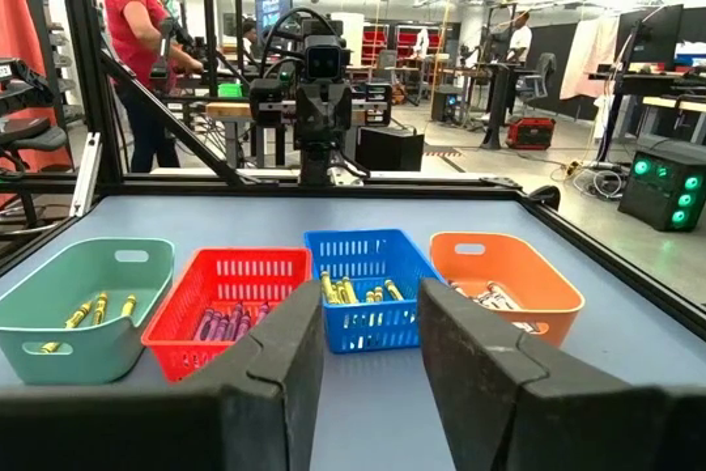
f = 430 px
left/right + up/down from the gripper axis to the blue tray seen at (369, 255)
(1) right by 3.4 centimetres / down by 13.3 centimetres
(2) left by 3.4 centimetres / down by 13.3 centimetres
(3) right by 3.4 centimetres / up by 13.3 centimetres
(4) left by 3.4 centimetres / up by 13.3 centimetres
1
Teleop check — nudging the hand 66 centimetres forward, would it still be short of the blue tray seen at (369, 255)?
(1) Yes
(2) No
2
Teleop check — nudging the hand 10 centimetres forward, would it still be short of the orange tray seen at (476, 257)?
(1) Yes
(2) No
1
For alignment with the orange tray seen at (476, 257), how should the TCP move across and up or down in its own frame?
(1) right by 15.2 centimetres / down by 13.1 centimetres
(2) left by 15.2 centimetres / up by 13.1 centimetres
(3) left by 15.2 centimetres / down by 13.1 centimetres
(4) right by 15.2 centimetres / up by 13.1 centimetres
1
